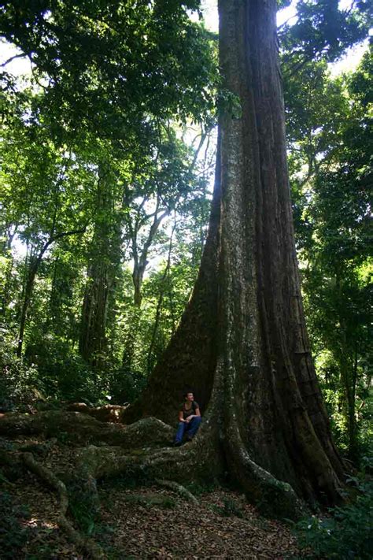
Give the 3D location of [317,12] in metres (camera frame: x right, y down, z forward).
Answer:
(4.03, -8.24, 12.47)

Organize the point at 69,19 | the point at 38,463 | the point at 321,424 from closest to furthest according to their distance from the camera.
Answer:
the point at 38,463
the point at 69,19
the point at 321,424

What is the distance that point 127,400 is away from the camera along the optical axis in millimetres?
11039

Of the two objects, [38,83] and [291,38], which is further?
[291,38]

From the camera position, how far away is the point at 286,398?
7043 millimetres

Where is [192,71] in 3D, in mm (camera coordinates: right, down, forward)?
(89, -3144, 6105)

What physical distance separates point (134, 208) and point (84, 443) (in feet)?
32.8

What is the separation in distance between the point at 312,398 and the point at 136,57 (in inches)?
252

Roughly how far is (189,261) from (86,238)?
164 inches

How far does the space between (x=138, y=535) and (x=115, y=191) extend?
10889mm

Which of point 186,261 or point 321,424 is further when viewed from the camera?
point 186,261

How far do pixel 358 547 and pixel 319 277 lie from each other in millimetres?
9930

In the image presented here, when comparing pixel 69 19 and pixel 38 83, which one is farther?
pixel 38 83

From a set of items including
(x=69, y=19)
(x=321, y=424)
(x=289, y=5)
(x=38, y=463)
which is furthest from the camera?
(x=289, y=5)

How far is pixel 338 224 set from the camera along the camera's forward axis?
11.7 meters

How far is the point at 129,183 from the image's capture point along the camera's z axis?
1301 centimetres

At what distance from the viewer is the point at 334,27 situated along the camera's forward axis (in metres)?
12.6

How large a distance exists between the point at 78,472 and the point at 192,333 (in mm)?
3631

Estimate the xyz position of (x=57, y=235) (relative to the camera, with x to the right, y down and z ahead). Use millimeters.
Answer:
(-3774, -1285, 11805)

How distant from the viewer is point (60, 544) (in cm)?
344

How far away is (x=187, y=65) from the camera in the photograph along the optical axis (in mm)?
6059

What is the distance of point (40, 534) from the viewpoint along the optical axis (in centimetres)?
350

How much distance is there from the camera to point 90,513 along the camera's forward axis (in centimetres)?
423
